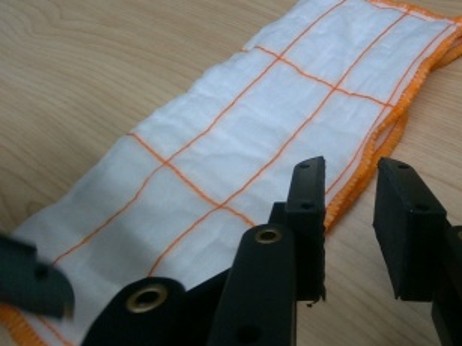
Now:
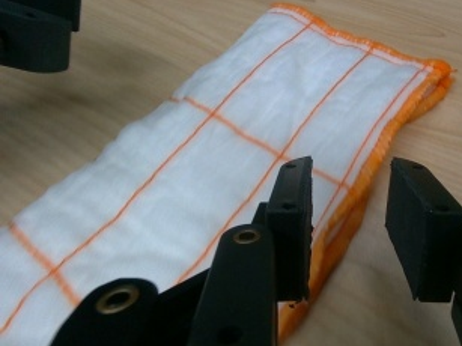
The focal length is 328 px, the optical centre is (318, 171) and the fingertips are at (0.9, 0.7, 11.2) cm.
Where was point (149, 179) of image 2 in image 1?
[232, 103]
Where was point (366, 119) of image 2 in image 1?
[405, 58]
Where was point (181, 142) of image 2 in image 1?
[255, 77]
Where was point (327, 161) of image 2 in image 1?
[373, 89]
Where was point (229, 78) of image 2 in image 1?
[291, 32]
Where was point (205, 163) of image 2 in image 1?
[275, 92]
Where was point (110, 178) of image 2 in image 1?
[201, 102]
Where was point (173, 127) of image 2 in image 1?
[248, 66]
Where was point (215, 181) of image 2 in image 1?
[284, 104]
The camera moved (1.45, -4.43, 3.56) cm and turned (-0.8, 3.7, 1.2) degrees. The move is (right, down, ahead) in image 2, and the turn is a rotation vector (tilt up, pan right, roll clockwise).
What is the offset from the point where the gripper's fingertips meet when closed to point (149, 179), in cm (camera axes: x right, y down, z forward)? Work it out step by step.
In image 1: (232, 103)
Lens distortion: small
Corrected for the turn = (232, 103) rotated by (0.8, -3.7, -1.2) degrees = (207, 99)
Shift in y = 99 - 179 = -80 px
Pixels from centre = 99 - 171 = -72 px
Depth = (focal length · move down - pixels from centre · move ahead) / shift = (328 · (-4.43) - (-72) · 3.56) / (-80) = (-1453.04 - (-256.32)) / (-80) = -1196.72 / (-80) = 15.0 cm
Right of the camera = (x - centre x) · depth / focal length = (149 - 318) · 15.0 / 328 = -7.7 cm
Down from the camera = (y - centre y) · depth / focal length = (179 - 171) · 15.0 / 328 = 0.4 cm
Offset = (right, down, depth) - fingertips = (-7.7, 0.4, 15.0) - (0.9, 0.7, 11.2) = (-8.6, -0.3, 3.8) cm
Is that point where the fingertips would close? no
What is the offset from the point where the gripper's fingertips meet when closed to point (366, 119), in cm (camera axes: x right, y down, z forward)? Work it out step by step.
In image 1: (405, 58)
Lens distortion: small
Corrected for the turn = (405, 58) rotated by (0.8, -3.7, -1.2) degrees = (381, 53)
Shift in y = 53 - 119 = -66 px
Pixels from centre = 53 - 171 = -118 px
Depth = (focal length · move down - pixels from centre · move ahead) / shift = (328 · (-4.43) - (-118) · 3.56) / (-66) = (-1453.04 - (-420.08)) / (-66) = -1032.96 / (-66) = 15.7 cm
Right of the camera = (x - centre x) · depth / focal length = (366 - 318) · 15.7 / 328 = 2.3 cm
Down from the camera = (y - centre y) · depth / focal length = (119 - 171) · 15.7 / 328 = -2.5 cm
Offset = (right, down, depth) - fingertips = (2.3, -2.5, 15.7) - (0.9, 0.7, 11.2) = (1.4, -3.2, 4.5) cm
Is that point where the fingertips would close? no
